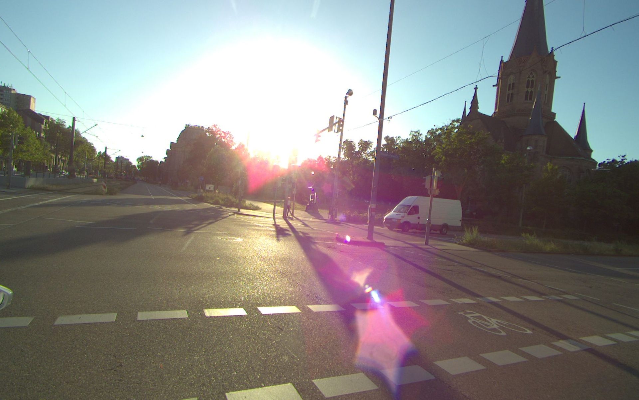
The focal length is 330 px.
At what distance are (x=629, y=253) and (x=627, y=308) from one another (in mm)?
22331

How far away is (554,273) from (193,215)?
16166 millimetres

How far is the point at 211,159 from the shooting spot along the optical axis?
50981mm

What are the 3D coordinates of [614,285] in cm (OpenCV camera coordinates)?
(935, 234, 1047)

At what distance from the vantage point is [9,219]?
9.11 metres

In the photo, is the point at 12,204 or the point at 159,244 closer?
the point at 159,244

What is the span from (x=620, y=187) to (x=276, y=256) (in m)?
64.3

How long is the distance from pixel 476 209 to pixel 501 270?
200ft

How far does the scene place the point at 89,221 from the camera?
1023 cm

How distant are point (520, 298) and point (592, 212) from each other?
54.5m

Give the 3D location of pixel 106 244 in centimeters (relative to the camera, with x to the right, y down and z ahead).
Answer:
(-464, 75, 711)

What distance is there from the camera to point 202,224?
13.3m

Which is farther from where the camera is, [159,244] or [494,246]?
[494,246]

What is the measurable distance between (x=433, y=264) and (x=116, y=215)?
470 inches

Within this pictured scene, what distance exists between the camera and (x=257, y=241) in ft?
34.0

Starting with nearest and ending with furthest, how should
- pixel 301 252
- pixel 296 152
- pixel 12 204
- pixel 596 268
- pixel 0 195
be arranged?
pixel 301 252, pixel 12 204, pixel 596 268, pixel 0 195, pixel 296 152

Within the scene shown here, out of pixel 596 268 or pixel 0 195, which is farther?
pixel 0 195

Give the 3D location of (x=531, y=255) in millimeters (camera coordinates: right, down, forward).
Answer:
(10401, 2233, 16250)

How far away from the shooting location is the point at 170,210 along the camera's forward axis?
61.0ft

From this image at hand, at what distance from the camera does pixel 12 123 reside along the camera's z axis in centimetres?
7783

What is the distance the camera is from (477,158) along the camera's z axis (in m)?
36.8

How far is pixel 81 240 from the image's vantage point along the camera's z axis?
7261 mm

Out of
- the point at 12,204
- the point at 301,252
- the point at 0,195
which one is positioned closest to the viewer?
the point at 301,252
